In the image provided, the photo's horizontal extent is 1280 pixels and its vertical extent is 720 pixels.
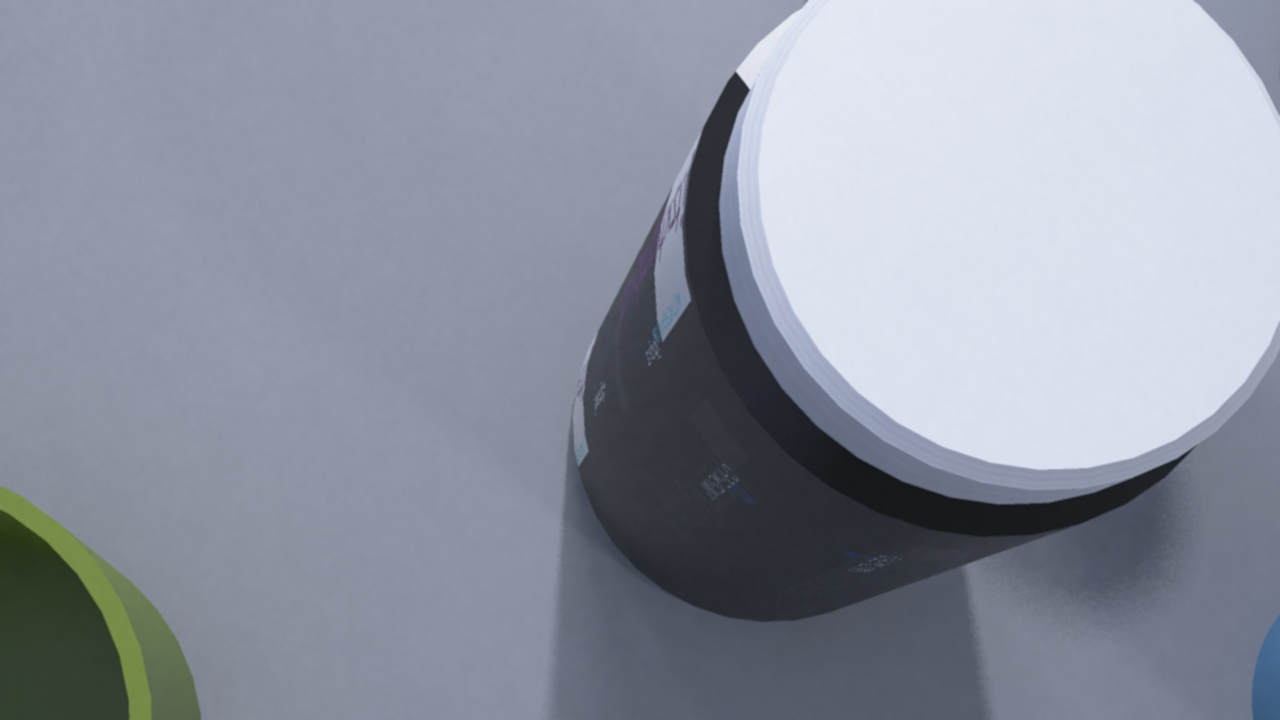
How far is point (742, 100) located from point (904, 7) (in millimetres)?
24

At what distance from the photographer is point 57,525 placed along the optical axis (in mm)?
256

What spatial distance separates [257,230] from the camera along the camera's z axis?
0.35m

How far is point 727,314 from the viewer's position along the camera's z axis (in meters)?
0.22

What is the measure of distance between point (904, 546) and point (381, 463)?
13.9 cm

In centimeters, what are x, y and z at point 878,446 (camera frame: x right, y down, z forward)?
(2.7, 1.0, 20.4)

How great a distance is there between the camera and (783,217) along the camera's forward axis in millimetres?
203

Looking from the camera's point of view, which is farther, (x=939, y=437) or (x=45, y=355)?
(x=45, y=355)

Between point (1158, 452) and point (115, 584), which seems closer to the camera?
point (1158, 452)

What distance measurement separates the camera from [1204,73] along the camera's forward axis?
0.705ft

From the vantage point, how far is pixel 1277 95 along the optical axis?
38.9 cm

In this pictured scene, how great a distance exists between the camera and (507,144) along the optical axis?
1.185 ft

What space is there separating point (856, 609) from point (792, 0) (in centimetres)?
12.7

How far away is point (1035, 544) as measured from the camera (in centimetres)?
35.8

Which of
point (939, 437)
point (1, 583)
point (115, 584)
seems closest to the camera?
point (939, 437)

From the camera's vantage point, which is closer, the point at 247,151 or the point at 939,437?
the point at 939,437

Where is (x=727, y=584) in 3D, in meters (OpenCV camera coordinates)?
(0.015, 0.038, 0.304)

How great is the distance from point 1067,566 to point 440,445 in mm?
127

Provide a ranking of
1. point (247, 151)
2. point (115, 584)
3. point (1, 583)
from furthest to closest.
1. point (247, 151)
2. point (1, 583)
3. point (115, 584)

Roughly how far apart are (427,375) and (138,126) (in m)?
0.07

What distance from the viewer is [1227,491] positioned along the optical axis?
367mm

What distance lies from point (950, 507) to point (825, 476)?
15 mm

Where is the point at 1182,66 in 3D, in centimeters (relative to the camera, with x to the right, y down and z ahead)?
(6.5, -3.5, 21.5)
